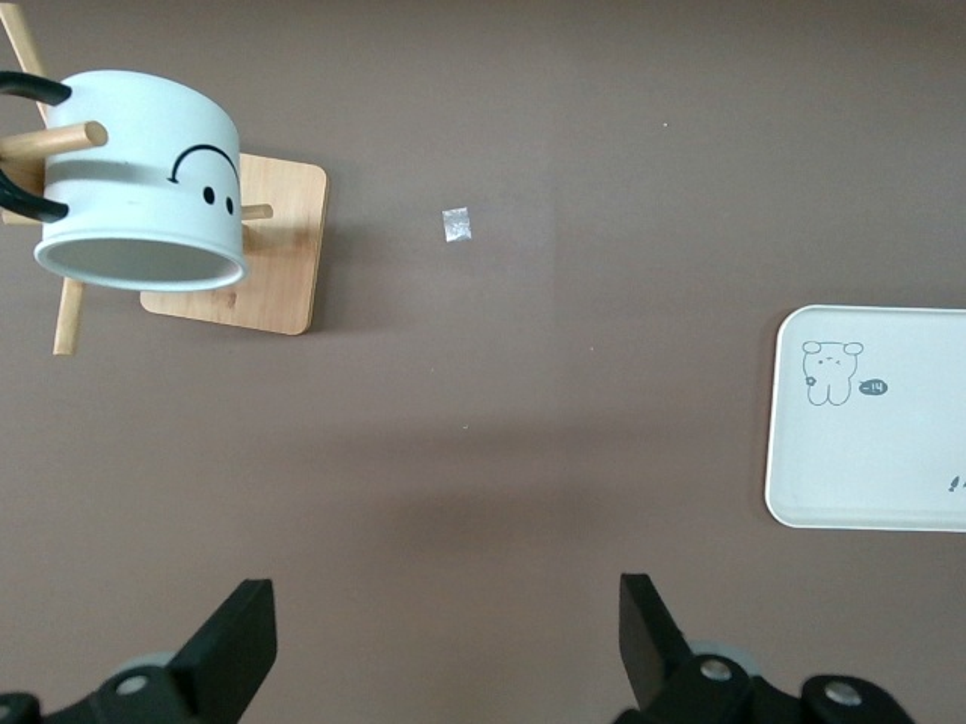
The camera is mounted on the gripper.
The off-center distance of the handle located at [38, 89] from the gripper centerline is 0.190 metres left.
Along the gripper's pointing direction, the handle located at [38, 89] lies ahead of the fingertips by 0.111 metres.
